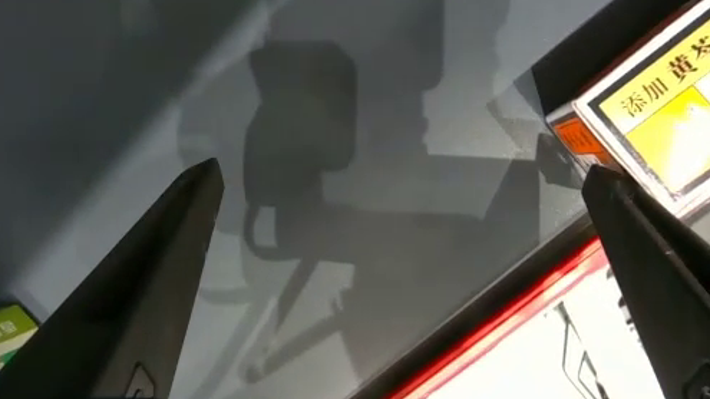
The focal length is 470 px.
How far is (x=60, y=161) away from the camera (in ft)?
0.64

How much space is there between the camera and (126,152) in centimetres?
18.9

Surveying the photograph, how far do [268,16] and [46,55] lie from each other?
0.09 meters

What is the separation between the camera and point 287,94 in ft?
0.57

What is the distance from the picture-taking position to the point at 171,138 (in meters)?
0.18

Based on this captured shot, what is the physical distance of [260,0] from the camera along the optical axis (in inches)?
6.76

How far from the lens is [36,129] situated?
0.634ft

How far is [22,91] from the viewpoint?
0.629 ft

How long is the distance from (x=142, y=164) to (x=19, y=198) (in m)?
0.06

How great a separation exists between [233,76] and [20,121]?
9.2cm

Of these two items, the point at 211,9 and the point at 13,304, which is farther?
the point at 13,304

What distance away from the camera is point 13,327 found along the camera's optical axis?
0.644ft

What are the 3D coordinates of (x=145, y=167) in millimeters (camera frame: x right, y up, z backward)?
(-83, 13, -189)

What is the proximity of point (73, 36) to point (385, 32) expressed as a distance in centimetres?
12.0

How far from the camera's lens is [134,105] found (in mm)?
185

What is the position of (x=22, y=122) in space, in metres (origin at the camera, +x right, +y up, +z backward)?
(-0.134, 0.031, -0.194)

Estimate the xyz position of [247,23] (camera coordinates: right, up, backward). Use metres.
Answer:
(-0.039, 0.064, -0.174)

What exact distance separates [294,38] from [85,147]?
0.312 ft

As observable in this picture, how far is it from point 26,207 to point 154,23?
0.10 m
